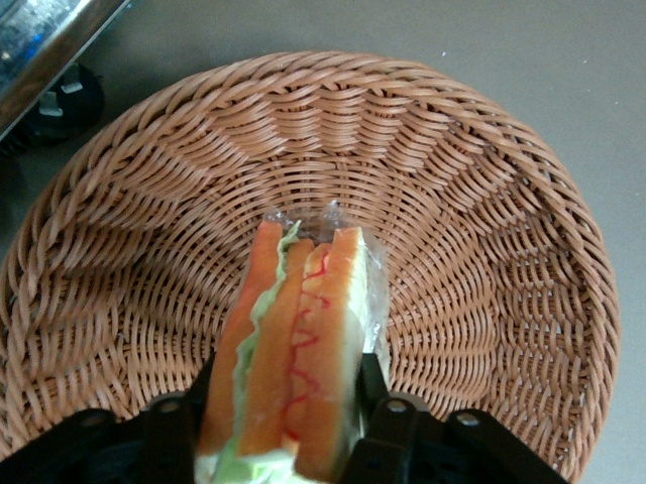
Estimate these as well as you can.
The range from the camera to the surface at 252,24 is 8.0 inches.
Between the sandwich at pixel 293,353 and the surface at 108,31, the more distant from the lens is the surface at 108,31.
The image puts the surface at 447,45 at a depth of 8.6 inches.
Relative to the camera, the surface at 323,190 sits at a depth of 8.2 inches.
The surface at 251,217 is at a depth of 8.0 inches.
The distance of the surface at 323,190 from the surface at 108,31 is about 5.2 inches.
For the surface at 31,38 versus the surface at 558,283, closer to the camera is the surface at 31,38.
